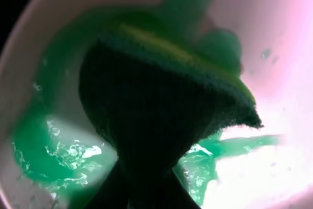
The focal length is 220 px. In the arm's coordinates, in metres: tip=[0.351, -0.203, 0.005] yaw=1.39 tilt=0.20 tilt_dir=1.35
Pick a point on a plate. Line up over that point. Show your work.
Plate: pixel (301, 47)
Going straight down, the gripper lands at: (136, 153)
Gap right in the picture ~ 0.068 m
Gap up in the picture ~ 0.048 m
Picture right, in the arm's axes = (cos(yaw), sin(yaw)) = (cos(1.39), sin(1.39)) = (0.180, 0.984)
Picture up, in the arm's axes = (-sin(yaw), cos(yaw)) = (-0.984, 0.180)
Move = gap right * picture right + gap up * picture up = 0.068 * (0.180, 0.984) + 0.048 * (-0.984, 0.180) = (-0.035, 0.076) m
Goal = tip + move = (0.351, -0.203) + (-0.035, 0.076) = (0.316, -0.127) m
Length of the move = sqrt((-0.035)**2 + 0.076**2) = 0.084 m
Lined up before moving (within 0.02 m)? 0.084 >= 0.02, so no
